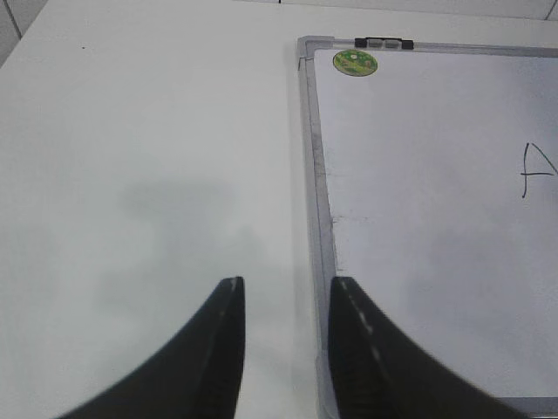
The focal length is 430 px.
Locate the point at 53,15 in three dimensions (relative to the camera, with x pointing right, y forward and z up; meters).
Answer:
(-0.292, 0.561, 0.233)

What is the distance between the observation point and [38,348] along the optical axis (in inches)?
11.87

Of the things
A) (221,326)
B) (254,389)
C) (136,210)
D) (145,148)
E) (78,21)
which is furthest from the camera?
(78,21)

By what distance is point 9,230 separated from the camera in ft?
1.176

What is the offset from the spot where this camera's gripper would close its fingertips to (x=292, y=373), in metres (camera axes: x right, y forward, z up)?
(0.007, 0.181, -0.093)

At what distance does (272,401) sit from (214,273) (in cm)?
10.5

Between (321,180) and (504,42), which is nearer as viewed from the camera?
(321,180)

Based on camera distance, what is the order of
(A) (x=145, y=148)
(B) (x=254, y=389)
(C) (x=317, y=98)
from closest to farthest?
(B) (x=254, y=389) → (A) (x=145, y=148) → (C) (x=317, y=98)

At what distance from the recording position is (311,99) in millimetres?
478

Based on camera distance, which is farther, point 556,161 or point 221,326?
point 556,161

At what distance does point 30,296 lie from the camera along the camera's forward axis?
12.79 inches

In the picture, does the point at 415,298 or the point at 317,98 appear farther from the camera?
the point at 317,98

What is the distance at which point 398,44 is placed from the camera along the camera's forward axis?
550mm

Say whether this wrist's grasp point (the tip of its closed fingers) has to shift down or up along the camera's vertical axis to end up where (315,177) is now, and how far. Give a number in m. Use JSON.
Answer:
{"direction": "up", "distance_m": 0.048}

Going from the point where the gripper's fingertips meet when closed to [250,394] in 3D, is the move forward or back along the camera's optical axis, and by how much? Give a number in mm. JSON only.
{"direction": "forward", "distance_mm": 171}

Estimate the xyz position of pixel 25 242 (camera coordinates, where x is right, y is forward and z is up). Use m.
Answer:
(-0.206, 0.353, -0.038)

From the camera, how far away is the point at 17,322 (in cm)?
31.2

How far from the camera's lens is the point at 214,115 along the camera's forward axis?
462 millimetres

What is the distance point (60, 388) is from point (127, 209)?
0.148 metres

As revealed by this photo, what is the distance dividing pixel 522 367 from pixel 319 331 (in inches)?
5.74

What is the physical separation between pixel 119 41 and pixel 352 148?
1.059ft

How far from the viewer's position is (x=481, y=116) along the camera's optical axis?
474 millimetres

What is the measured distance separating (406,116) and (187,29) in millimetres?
303

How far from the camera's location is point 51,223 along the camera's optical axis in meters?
0.365

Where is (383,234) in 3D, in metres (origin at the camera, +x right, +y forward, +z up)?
(0.090, 0.371, -0.034)

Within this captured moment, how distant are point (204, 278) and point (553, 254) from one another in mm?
294

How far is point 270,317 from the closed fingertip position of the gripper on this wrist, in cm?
21.4
